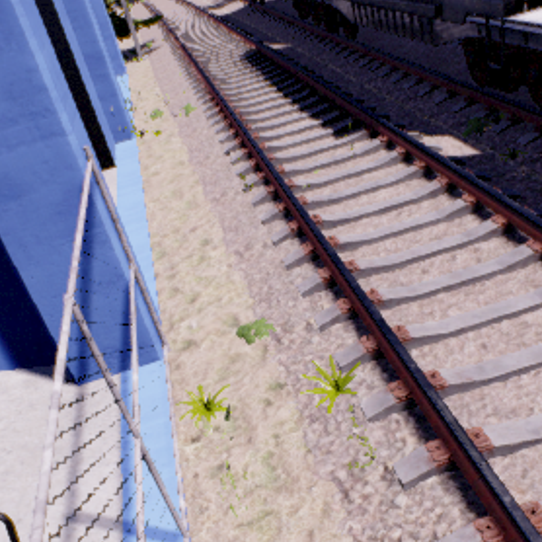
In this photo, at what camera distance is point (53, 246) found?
5.93m

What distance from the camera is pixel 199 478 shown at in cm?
495

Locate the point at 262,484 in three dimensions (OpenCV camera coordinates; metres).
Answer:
(-0.07, 1.71, 4.73)

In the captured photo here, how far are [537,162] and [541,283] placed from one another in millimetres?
3353

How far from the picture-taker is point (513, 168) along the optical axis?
8.98 m

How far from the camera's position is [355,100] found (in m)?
13.3

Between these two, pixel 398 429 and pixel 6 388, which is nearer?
pixel 398 429

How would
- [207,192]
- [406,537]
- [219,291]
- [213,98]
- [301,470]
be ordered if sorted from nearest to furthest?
[406,537], [301,470], [219,291], [207,192], [213,98]

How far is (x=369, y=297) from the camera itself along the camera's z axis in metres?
6.35

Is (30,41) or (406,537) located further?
(30,41)

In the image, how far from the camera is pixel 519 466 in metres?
4.18

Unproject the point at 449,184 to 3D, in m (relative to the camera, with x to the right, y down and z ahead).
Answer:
(2.37, -1.07, 8.49)

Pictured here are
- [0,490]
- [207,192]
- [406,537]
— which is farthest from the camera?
[207,192]

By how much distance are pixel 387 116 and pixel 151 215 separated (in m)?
4.69

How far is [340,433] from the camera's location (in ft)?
16.3

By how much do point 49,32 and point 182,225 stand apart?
514 cm

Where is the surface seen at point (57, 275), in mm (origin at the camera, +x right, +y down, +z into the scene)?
(-2014, 95, 6040)

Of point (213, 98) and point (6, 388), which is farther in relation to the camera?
point (213, 98)

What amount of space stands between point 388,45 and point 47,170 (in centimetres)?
1382

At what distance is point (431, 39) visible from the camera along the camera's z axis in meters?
12.6

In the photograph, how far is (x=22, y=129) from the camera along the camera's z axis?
5.50 meters

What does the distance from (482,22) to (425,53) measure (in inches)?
222

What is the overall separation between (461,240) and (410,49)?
35.2ft
